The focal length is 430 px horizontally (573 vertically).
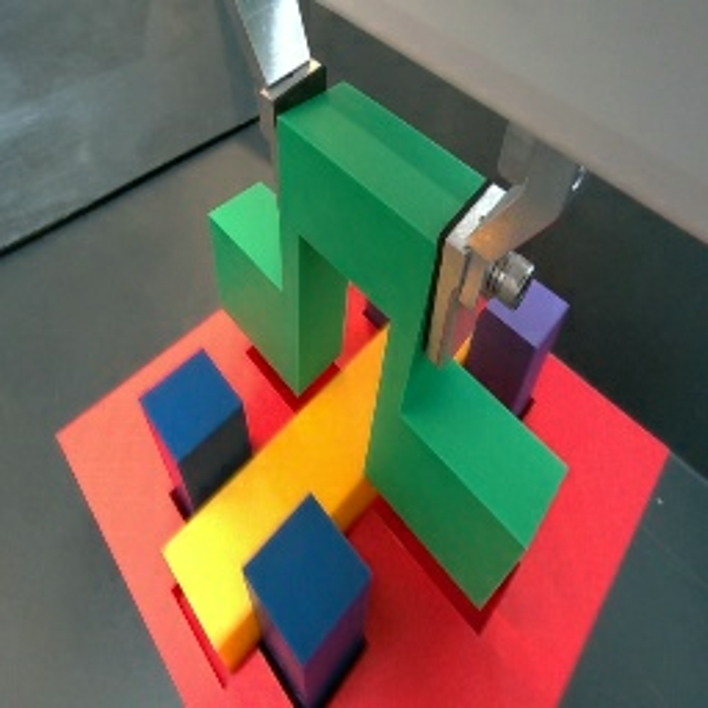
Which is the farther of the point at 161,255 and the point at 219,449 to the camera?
the point at 161,255

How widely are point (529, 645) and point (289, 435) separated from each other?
122 mm

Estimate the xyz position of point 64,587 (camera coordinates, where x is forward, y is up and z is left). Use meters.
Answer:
(0.238, -0.098, 0.157)

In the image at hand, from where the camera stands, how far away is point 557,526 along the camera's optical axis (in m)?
0.205

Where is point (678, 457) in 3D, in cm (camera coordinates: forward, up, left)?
(28.8, -5.3, -22.4)

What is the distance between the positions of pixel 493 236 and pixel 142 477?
0.189 metres

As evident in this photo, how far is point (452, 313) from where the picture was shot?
117 mm

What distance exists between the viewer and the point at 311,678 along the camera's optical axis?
13.8cm

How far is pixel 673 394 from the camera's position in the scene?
0.921 feet

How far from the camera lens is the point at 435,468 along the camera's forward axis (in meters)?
0.141

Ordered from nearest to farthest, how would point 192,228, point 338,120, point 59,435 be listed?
point 338,120
point 59,435
point 192,228

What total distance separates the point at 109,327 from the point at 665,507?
1.319 ft

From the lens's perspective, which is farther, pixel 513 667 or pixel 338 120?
pixel 513 667

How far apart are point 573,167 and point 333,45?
37.7 centimetres

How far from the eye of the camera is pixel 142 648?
22.4 centimetres

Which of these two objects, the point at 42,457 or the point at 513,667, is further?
the point at 42,457

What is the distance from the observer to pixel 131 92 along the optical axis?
427 mm

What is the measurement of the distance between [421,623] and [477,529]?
64 mm

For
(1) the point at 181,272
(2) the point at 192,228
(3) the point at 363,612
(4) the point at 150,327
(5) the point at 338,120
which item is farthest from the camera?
(2) the point at 192,228

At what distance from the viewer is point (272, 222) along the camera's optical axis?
0.187 m

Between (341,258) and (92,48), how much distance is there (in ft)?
1.378

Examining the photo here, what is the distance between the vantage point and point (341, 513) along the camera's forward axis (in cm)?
18.8

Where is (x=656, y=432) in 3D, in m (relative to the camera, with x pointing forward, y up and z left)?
(0.294, -0.041, -0.214)
